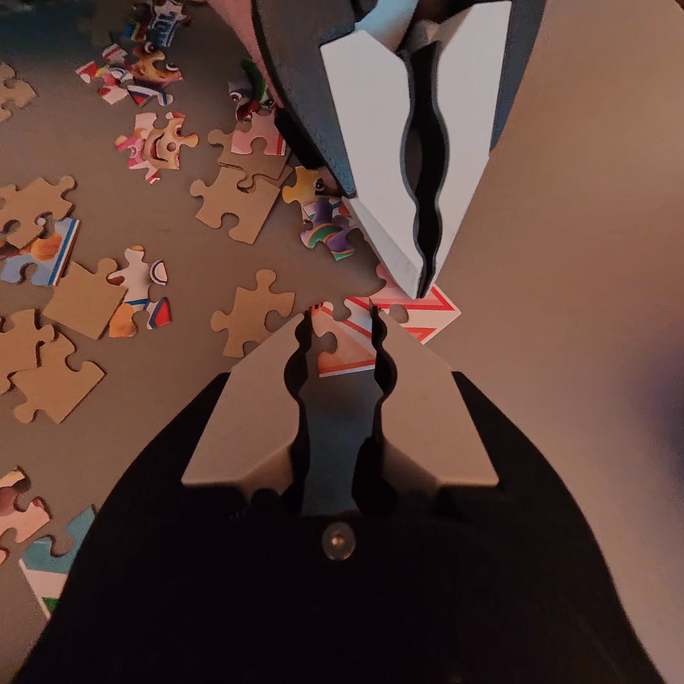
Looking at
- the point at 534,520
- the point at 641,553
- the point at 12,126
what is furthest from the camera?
the point at 12,126

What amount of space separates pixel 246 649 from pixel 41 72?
32.9 centimetres

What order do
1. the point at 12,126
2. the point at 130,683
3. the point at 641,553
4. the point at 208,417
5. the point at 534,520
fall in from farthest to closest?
the point at 12,126 → the point at 641,553 → the point at 208,417 → the point at 534,520 → the point at 130,683

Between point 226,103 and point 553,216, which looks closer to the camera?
point 553,216

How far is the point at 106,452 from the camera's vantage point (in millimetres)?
145

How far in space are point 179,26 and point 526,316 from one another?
11.62 inches

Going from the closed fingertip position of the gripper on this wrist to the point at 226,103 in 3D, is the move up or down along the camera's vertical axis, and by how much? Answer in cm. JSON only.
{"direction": "up", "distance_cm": 13.8}

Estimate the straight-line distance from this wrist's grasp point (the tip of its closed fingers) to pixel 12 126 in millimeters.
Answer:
248

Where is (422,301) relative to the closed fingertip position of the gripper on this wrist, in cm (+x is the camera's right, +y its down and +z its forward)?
(4.3, -0.7, 0.3)

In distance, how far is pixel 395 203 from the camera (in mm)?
110

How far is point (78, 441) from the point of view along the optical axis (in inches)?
5.76

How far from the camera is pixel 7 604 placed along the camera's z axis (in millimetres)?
133

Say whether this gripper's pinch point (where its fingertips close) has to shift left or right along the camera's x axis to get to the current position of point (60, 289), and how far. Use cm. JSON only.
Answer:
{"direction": "left", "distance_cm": 15.9}

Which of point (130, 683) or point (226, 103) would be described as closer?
point (130, 683)

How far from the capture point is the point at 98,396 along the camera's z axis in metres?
0.151

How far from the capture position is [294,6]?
0.074m

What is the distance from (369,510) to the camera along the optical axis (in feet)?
0.448

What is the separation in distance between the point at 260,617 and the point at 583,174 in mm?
241

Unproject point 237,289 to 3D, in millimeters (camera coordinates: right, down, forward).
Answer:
(-58, -29, 160)

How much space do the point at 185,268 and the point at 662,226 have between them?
0.269m

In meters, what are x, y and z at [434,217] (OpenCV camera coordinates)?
(0.039, -0.052, 0.120)

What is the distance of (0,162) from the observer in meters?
0.180

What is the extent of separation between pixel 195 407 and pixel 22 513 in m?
0.145

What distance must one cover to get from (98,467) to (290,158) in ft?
0.656

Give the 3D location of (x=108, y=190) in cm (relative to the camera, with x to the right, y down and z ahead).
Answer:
(-14.2, -9.2, 17.4)

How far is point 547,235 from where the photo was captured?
161 mm
